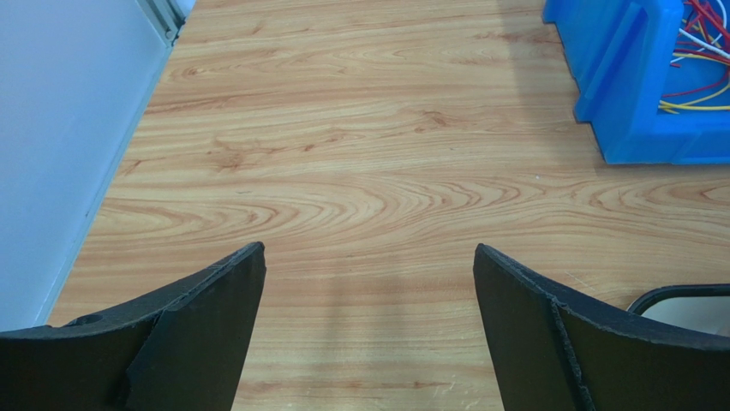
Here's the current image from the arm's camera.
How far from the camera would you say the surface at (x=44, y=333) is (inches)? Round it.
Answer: 2 in
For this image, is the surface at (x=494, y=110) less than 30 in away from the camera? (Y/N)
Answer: Y
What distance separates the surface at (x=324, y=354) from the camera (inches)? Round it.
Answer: 9 in
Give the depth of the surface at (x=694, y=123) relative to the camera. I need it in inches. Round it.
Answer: 9 in
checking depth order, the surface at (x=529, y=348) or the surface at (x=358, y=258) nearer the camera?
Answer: The surface at (x=529, y=348)
